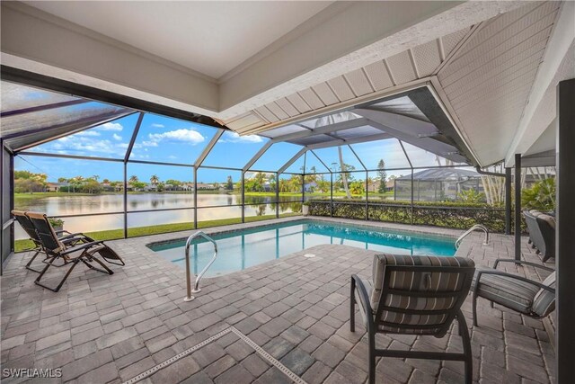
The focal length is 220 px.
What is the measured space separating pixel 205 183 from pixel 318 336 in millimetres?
8119

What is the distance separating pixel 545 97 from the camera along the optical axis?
5.77 feet

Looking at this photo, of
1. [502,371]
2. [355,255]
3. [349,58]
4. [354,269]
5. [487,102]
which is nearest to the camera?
[349,58]

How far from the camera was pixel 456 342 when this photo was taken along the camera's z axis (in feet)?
7.21

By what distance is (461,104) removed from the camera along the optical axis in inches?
86.1

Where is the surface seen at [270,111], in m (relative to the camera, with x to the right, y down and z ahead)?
(-0.19, -0.92, 2.50)

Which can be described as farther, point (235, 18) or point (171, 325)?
point (171, 325)

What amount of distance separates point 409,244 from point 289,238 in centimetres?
436

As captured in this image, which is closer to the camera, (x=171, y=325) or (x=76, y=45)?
(x=76, y=45)

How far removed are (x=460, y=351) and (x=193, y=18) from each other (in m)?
3.65

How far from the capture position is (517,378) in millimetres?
1747

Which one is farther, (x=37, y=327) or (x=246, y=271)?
(x=246, y=271)

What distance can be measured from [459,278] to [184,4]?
2701 mm

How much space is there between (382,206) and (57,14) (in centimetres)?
1137

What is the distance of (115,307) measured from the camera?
284 centimetres

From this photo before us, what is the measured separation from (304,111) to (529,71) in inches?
74.4

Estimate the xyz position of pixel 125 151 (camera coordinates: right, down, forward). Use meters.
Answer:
(-4.70, -1.17, 6.31)

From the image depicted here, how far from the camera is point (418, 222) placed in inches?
384

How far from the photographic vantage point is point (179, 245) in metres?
6.92

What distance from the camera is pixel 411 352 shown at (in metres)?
1.69

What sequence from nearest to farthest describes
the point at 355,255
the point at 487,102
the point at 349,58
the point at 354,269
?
1. the point at 349,58
2. the point at 487,102
3. the point at 354,269
4. the point at 355,255

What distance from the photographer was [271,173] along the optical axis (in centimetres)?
1143

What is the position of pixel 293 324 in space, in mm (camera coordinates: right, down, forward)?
(66, 1503, 2477)
